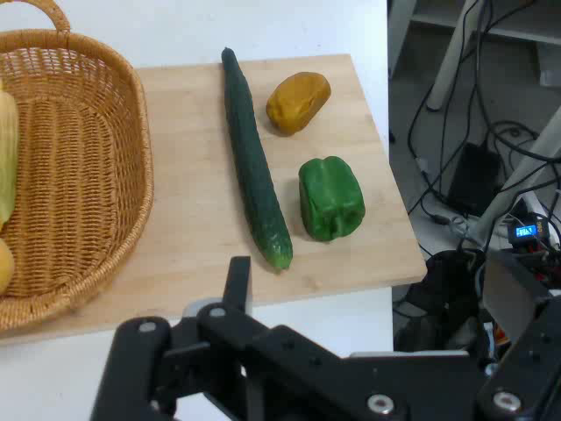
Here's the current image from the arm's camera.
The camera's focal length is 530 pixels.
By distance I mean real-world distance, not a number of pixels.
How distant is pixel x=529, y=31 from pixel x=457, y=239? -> 67.2 centimeters
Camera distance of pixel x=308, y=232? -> Estimated at 59.5 centimeters.
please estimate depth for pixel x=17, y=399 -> Close to 48.5 centimeters.
